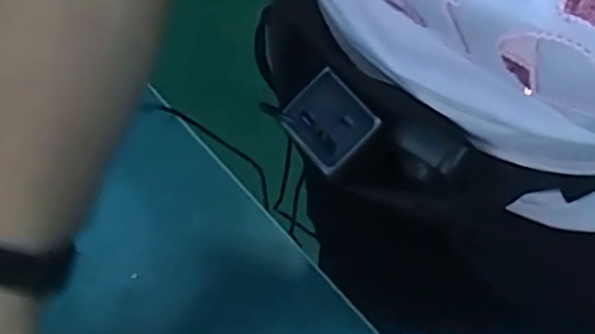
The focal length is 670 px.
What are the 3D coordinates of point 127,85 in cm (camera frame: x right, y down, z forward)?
(-8.6, -4.3, 39.2)

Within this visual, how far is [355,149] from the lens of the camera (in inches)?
15.66

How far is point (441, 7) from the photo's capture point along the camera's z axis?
0.715 feet

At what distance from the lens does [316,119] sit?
1.337 feet

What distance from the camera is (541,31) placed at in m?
0.195

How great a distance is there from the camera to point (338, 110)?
403 mm

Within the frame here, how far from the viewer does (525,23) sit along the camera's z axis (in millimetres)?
197

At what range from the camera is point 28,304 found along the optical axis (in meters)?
0.390

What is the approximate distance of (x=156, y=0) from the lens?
0.376m

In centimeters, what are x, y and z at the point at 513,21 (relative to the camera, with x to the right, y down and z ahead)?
(6.6, -4.4, 20.0)

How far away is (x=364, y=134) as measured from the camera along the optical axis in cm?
39.6
